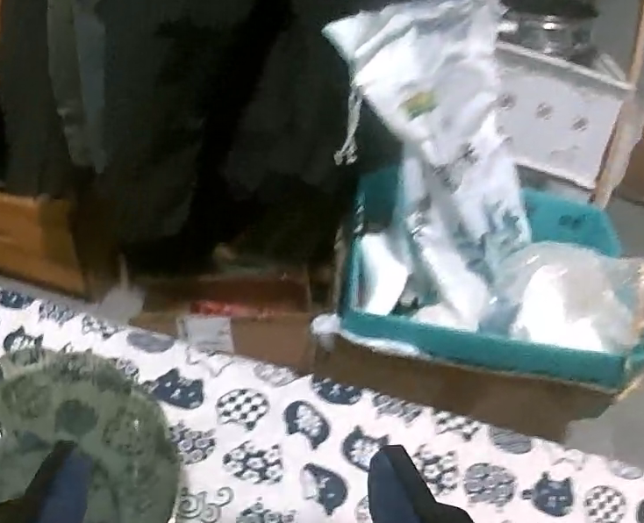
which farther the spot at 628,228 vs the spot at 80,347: The spot at 628,228.
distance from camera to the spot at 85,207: 0.839m.
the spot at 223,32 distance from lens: 0.503m.
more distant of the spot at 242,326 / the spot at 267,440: The spot at 242,326.
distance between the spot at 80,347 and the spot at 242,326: 0.355m.
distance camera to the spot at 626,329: 0.513m.
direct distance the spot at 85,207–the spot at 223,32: 0.470m.
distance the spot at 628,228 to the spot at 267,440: 1.450m.
